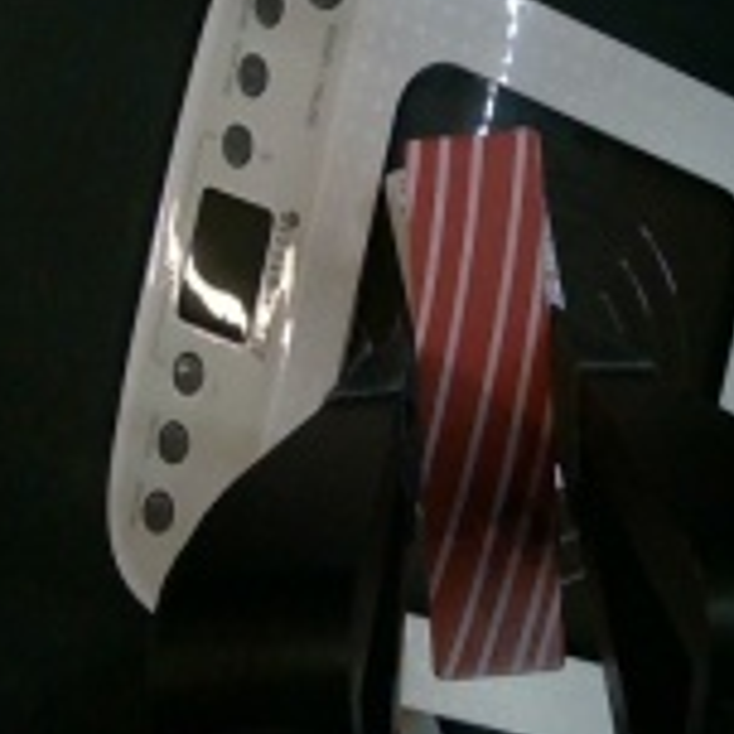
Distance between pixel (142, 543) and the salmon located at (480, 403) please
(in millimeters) Estimated: 117 millimeters.
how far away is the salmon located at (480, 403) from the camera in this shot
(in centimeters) 12.9 centimeters, roughly.
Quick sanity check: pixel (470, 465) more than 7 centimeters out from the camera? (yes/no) Yes
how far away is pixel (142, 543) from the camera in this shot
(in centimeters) 21.1 centimeters or so.
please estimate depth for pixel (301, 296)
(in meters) Somewhere near 0.203 meters.
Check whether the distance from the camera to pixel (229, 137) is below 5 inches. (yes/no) No
